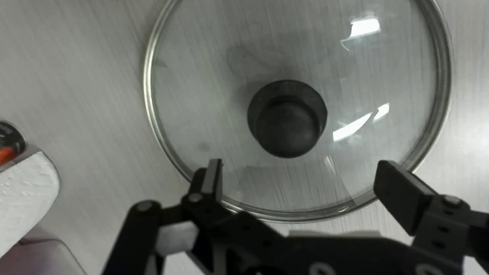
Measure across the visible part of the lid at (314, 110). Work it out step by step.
True span ≈ 25.4 cm
Opposite edges: (148, 110), (447, 110)
Span in the image = 447 − 148 = 299 px
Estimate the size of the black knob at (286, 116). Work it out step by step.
True span ≈ 5.9 cm
Opposite edges: (259, 89), (315, 145)
Span in the image = √((315 − 259)² + (145 − 89)²) = 79 px
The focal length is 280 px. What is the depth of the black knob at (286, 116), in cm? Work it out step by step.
Depth = focal length × true span / span in the image = 280 × 5.9 / 79 = 20.9 cm
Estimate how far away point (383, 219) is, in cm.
28.2
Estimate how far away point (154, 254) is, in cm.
9.1
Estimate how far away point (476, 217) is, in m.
0.116
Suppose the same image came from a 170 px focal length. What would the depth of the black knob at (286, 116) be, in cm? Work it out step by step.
Depth = focal length × true span / span in the image = 170 × 5.9 / 79 = 12.7 cm
